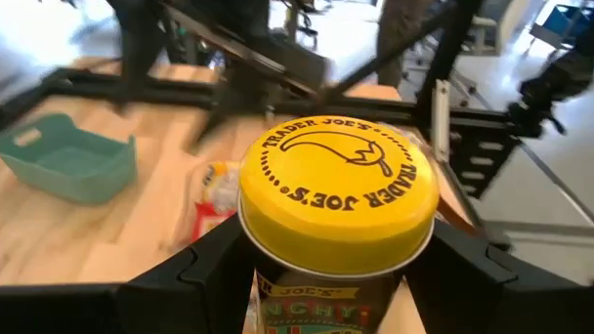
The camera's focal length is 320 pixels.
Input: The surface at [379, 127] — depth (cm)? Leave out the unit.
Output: 8.7
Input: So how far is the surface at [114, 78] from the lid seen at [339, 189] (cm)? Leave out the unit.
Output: 71.4
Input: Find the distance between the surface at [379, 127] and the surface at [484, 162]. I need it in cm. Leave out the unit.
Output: 73.4
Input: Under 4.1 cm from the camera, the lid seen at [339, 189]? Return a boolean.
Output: false
